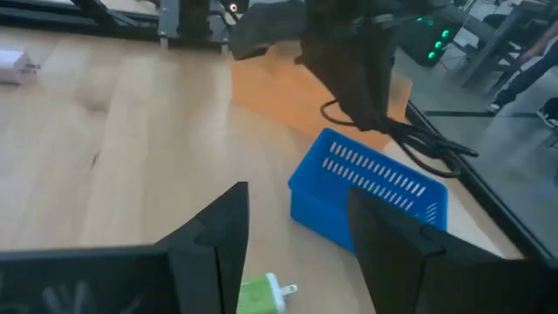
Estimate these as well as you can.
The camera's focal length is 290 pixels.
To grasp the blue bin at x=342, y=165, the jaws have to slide right.
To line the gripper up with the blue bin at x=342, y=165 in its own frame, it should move 6.8 cm to the right and 7.8 cm down.
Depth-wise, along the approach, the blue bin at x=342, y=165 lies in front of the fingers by 22.9 cm.
